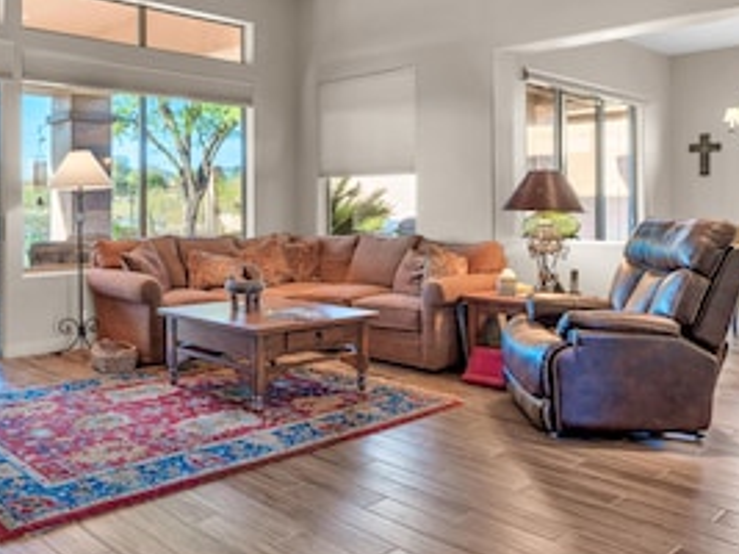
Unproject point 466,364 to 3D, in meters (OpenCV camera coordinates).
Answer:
(0.62, 0.59, 5.39)

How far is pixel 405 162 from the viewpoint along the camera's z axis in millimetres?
6714

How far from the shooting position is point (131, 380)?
4.56 metres

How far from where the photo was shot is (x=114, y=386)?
14.5 feet

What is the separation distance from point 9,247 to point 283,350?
8.39ft

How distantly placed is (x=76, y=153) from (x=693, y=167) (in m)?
7.78

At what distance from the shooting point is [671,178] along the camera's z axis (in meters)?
9.92

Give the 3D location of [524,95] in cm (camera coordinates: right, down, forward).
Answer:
(127, -158, 643)

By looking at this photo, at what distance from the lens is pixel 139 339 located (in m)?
4.98

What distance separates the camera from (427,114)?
21.2ft

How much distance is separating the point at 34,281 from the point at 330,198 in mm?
3132

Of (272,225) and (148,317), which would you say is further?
(272,225)

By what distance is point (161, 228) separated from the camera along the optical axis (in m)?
6.49

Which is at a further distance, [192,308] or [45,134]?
[45,134]

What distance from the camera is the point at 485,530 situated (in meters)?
2.78

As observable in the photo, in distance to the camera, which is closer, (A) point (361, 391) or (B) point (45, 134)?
(A) point (361, 391)

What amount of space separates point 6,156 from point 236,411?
9.37ft

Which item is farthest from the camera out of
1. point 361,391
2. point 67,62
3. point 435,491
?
point 67,62

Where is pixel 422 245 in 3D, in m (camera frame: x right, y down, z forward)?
(0.38, -0.29, 6.13)

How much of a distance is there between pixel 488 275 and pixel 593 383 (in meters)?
2.08

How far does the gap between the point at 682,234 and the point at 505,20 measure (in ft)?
8.36

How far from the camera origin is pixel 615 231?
9303mm

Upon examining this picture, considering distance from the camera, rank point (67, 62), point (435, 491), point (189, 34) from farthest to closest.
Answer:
1. point (189, 34)
2. point (67, 62)
3. point (435, 491)
